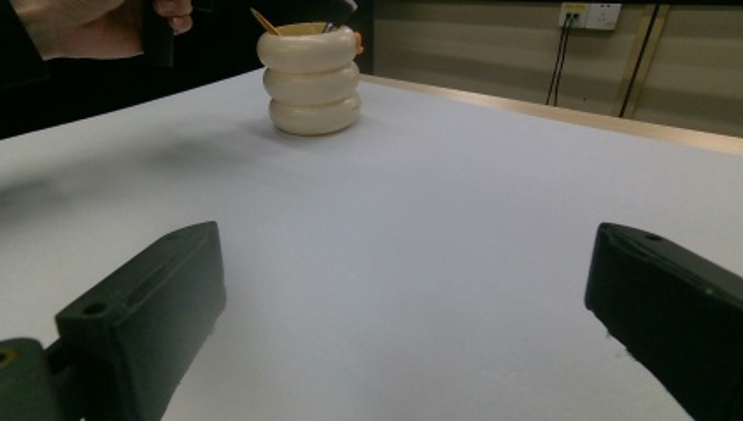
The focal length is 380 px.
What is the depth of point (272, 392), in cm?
16.9
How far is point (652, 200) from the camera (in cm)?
27.6
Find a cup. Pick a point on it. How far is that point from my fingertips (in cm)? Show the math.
Where the fingertips would meet: pixel (400, 231), depth ≈ 11.2 cm
Cup: pixel (311, 74), depth ≈ 36.8 cm
Ahead = object depth - fingertip depth = 36.8 - 11.2 = 25.6 cm
Right of the fingertips ≈ -6.7 cm
Down from the fingertips ≈ -13.7 cm
Total distance = √(ahead² + right² + down²) = √(25.6² + (-6.7)² + (-13.7)²) = 29.8 cm
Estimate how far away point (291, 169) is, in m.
0.344
